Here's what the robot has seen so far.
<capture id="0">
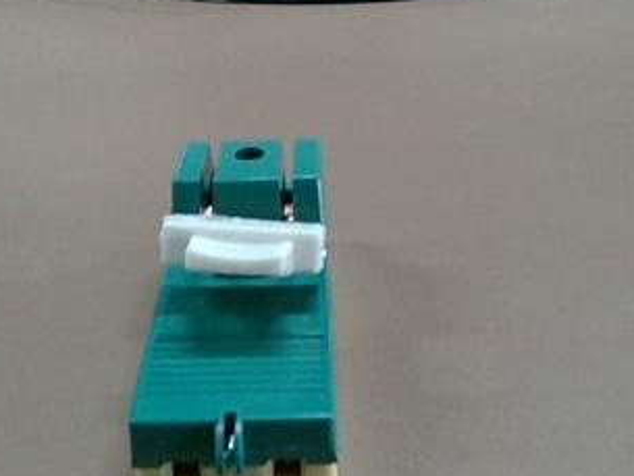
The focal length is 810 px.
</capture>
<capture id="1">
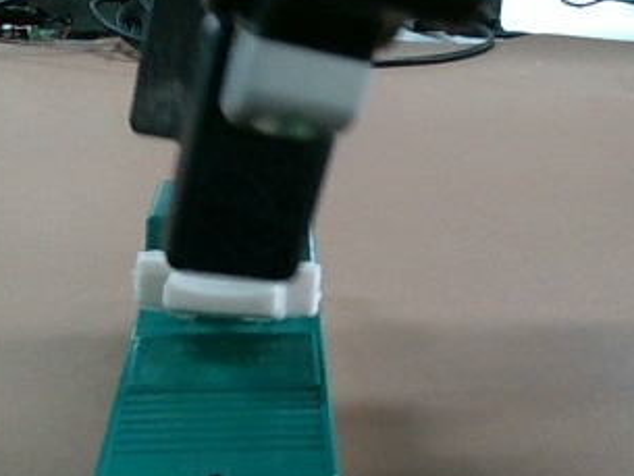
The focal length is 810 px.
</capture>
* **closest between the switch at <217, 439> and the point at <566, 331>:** The switch at <217, 439>
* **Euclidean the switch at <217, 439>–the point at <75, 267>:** 0.147 metres
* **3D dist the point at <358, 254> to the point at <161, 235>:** 0.107 metres
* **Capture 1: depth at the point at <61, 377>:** 0.216 metres
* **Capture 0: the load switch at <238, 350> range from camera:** 0.182 metres
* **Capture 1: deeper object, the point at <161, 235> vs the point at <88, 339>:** The point at <88, 339>
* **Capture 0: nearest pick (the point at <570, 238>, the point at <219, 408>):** The point at <219, 408>
